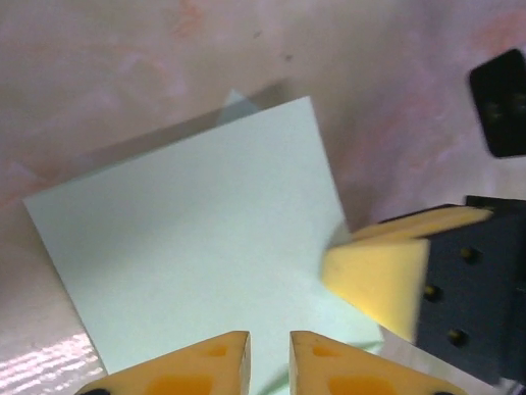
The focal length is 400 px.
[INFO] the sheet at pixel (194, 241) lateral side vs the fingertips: left
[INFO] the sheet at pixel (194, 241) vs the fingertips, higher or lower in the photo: higher
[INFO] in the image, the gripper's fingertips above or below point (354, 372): above
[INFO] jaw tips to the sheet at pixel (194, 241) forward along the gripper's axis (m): 0.041
